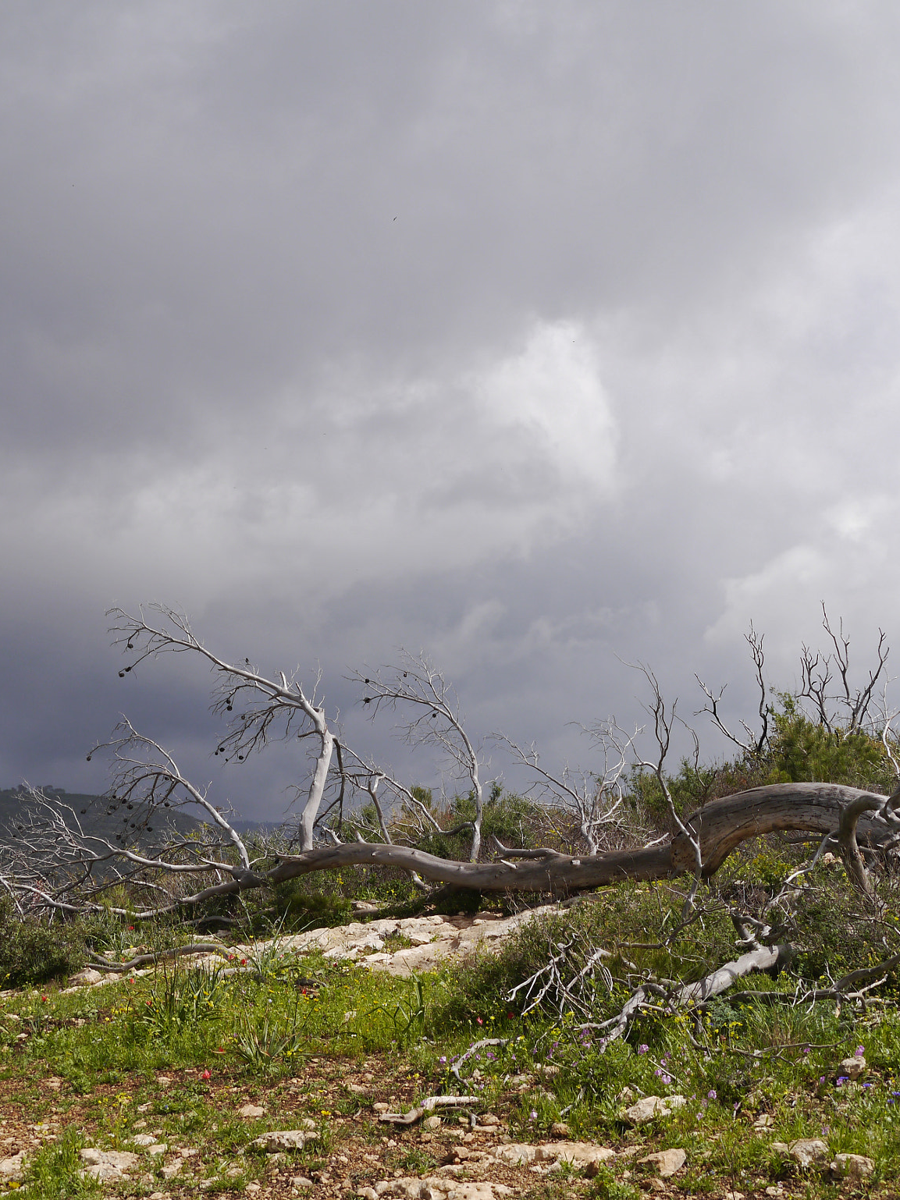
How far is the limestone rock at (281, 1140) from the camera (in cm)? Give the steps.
Edges: (251, 1142), (319, 1137)
Physical span ≈ 38.6 cm
Span in pixels = √((319 - 251)² + (1142 - 1137)²) = 68 px
Focal length ≈ 890 px
Depth = focal length · physical span / span in pixels = 890 · 38.6 / 68 = 505.2 cm
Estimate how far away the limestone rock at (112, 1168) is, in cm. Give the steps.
Edges: (79, 1155), (137, 1161)
Physical span ≈ 32.9 cm
Span in pixels = √((137 - 79)² + (1161 - 1155)²) = 58 px
Depth = focal length · physical span / span in pixels = 890 · 32.9 / 58 = 504.8 cm
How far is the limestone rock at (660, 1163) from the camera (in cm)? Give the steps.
Edges: (638, 1165), (686, 1154)
Physical span ≈ 24.4 cm
Span in pixels = √((686 - 638)² + (1165 - 1154)²) = 49 px
Depth = focal length · physical span / span in pixels = 890 · 24.4 / 49 = 443.2 cm
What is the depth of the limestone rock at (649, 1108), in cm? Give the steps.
Edges: (622, 1118), (683, 1097)
Physical span ≈ 36.9 cm
Span in pixels = √((683 - 622)² + (1118 - 1097)²) = 65 px
Depth = focal length · physical span / span in pixels = 890 · 36.9 / 65 = 505.2 cm
